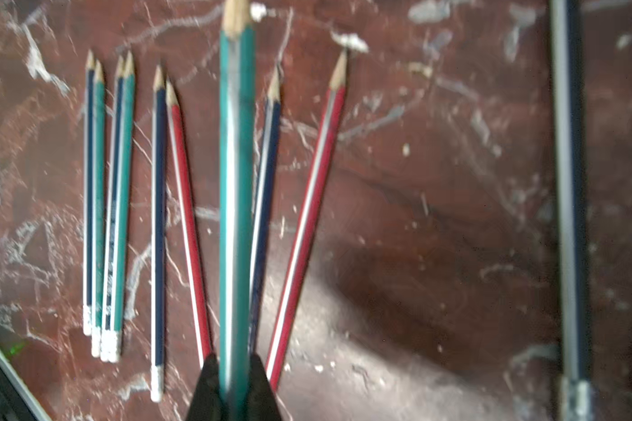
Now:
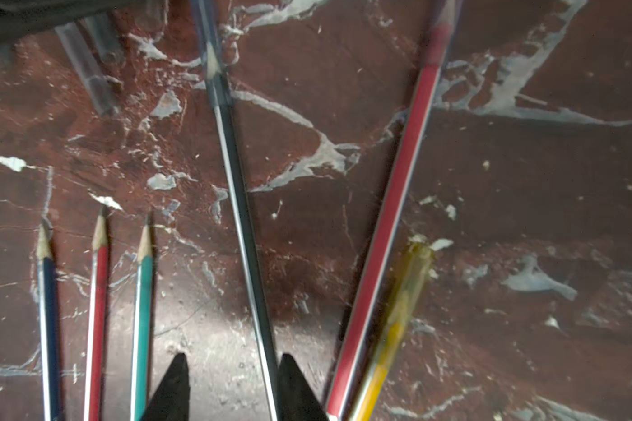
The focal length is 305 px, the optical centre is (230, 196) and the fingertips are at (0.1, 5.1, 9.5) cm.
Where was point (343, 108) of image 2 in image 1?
out of view
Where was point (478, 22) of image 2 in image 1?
out of view
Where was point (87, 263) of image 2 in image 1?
[316, 111]
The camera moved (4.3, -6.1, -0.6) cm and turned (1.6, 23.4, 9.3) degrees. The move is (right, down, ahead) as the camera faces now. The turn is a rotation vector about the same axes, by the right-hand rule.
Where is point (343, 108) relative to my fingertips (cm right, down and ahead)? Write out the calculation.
Match in image 1: out of view, so can't triangulate
Estimated depth ≈ 12.7 cm
Right of the camera ≈ 4.7 cm
Down from the camera ≈ -3.4 cm
Offset = (right, down, depth) − fingertips = (4.7, -3.4, 12.7) − (0.1, 5.1, 9.5) = (4.6, -8.5, 3.2) cm
Between the fingers? no
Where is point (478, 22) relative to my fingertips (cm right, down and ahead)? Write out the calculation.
Match in image 1: out of view, so can't triangulate
Estimated depth ≈ 11.9 cm
Right of the camera ≈ 9.7 cm
Down from the camera ≈ -6.3 cm
Offset = (right, down, depth) − fingertips = (9.7, -6.3, 11.9) − (0.1, 5.1, 9.5) = (9.6, -11.4, 2.4) cm
Between the fingers? no
